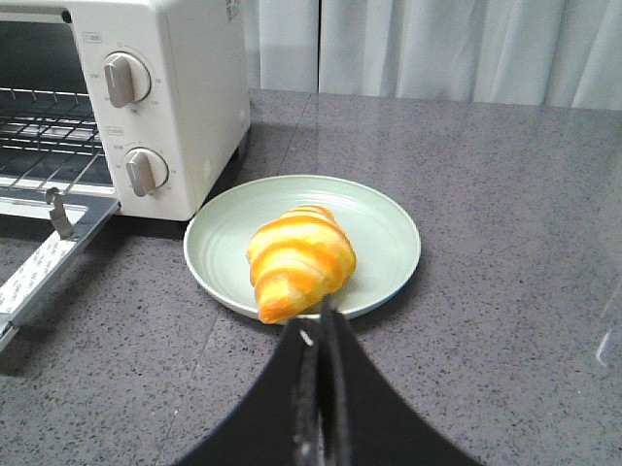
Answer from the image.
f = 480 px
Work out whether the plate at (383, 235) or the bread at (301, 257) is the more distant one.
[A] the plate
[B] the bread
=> [A]
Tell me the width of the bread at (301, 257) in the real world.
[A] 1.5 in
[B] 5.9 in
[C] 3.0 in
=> [C]
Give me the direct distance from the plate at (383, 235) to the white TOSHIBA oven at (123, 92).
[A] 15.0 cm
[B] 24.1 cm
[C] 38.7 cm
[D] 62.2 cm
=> [B]
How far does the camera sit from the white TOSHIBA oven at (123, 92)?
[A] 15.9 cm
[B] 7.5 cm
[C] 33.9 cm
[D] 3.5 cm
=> [C]
